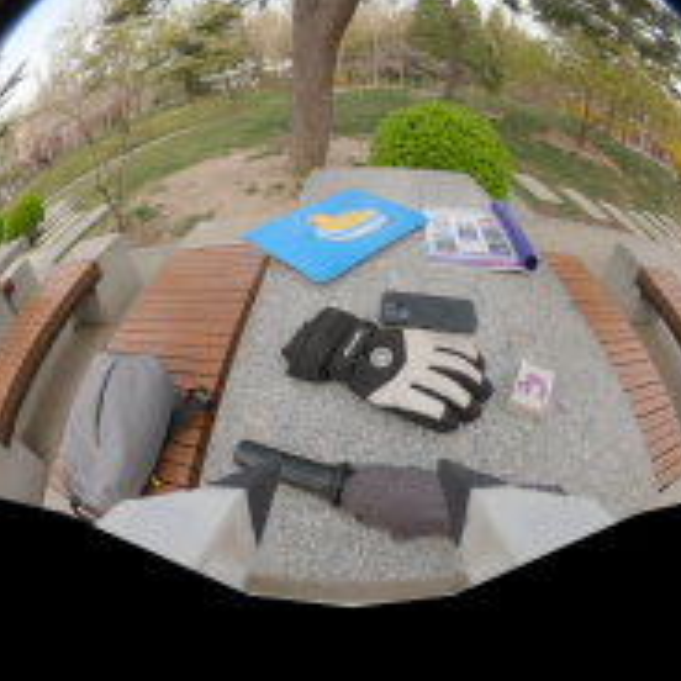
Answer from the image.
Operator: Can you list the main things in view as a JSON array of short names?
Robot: ["glove", "phone", "umbrella", "blue folder or mat", "magazine", "small white and purple box", "grey bag", "stone table", "wooden benches", "bushes", "trees"]
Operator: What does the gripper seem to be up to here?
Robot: It seems to be reaching toward the items on an outdoor table, perhaps to pick one up.
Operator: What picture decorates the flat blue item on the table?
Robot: It shows a yellow duck with some white around it.
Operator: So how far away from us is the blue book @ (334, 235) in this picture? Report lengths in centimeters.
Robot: The depth of the blue book @ (334, 235) is 61.4 cm.
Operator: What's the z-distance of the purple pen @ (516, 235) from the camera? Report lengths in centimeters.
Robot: By my estimate, the purple pen @ (516, 235) is 59.2 cm from the camera.
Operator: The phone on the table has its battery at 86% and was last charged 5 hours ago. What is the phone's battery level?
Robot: 86%
